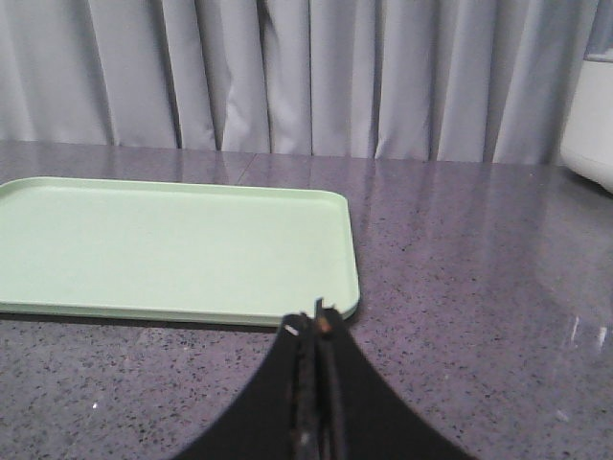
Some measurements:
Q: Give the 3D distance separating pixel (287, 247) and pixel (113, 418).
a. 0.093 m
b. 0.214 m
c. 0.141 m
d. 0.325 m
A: b
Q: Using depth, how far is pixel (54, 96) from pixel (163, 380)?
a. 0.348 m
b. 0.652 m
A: b
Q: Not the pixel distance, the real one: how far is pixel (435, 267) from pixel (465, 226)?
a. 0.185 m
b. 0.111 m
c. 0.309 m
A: b
